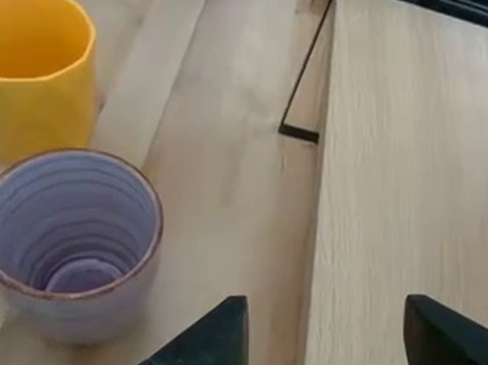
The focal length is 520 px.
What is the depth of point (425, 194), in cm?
24.8
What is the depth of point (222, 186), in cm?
40.1
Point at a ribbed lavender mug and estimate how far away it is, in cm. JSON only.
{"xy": [62, 224], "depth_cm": 29.5}
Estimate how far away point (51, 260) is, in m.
0.308
